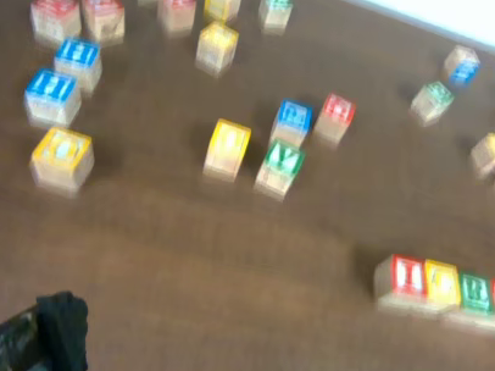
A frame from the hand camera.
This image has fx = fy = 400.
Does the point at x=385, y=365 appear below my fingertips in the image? Yes.
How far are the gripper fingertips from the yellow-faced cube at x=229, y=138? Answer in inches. About 10.0 in.
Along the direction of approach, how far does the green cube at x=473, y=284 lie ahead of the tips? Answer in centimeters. About 18.1 cm.
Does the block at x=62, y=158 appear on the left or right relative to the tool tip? Left.
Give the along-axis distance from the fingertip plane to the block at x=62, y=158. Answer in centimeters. About 18.7 cm.
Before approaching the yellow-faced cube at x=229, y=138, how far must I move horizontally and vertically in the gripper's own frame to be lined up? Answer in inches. 1.7 in to the left and 2.0 in down.
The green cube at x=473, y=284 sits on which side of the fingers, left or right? Right.
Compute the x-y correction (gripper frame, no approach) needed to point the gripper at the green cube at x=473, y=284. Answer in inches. 6.3 in to the right and 6.1 in down.
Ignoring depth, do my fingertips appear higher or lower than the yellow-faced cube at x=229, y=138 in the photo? Lower.
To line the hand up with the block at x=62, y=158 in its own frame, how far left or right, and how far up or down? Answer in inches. 6.1 in to the left and 1.7 in down.
